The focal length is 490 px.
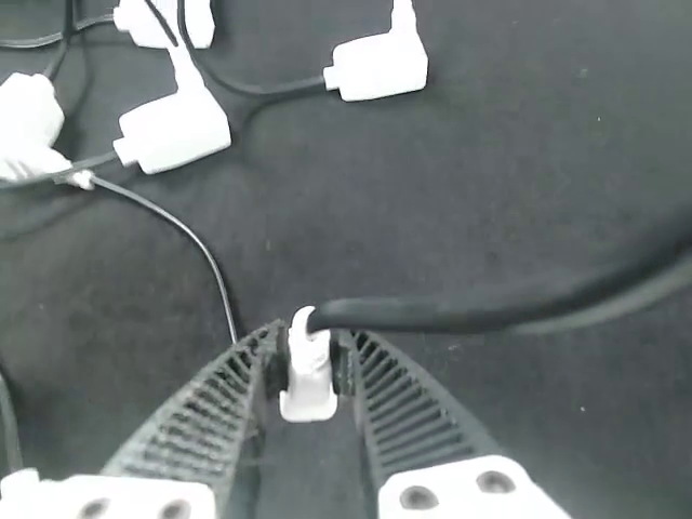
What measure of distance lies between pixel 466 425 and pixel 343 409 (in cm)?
11.5

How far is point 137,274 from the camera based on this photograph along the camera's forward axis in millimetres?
228

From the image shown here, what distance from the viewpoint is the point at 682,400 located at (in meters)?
0.195

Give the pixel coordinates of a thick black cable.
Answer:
(488, 308)

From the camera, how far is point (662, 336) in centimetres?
20.7

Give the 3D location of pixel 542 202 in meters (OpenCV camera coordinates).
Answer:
(0.098, -0.024, 0.239)

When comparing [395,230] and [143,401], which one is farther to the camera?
[395,230]

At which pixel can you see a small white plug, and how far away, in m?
(307,381), 0.124 m

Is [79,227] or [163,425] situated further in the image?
[79,227]

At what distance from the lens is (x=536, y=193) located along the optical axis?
242mm

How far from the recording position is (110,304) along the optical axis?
222 millimetres

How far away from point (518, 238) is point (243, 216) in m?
0.132

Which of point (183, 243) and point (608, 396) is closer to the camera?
point (608, 396)

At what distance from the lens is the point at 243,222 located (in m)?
0.240

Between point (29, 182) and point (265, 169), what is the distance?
0.119 meters

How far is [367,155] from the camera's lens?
0.256m

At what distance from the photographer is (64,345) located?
8.41 inches

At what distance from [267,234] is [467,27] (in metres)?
0.180

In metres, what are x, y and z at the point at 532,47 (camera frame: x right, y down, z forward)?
(0.113, -0.120, 0.288)
